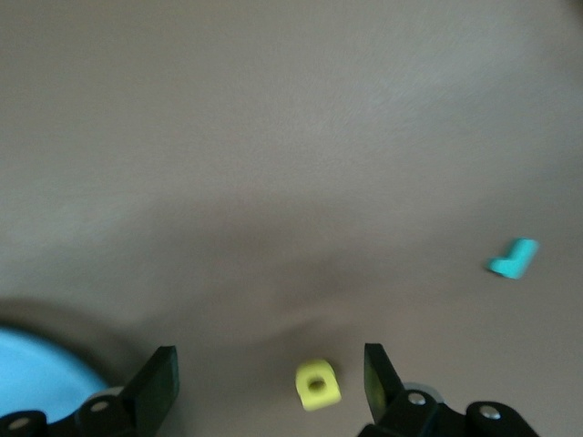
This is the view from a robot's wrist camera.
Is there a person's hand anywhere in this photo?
No, there isn't.
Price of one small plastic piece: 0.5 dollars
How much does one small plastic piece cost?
One small plastic piece costs 0.5 dollars.
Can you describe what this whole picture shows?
A plain greyish surface fills most of the view, with a few colourful things resting on it. There is a small yellow piece with a hole, a small teal piece, and part of a rounded blue object at the left edge. Two black gripper fingers reach in from the bottom.
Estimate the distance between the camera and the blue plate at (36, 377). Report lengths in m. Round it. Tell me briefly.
Looks like 0.21 m.
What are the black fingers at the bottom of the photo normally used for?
They are normally used for gripping and picking up objects.
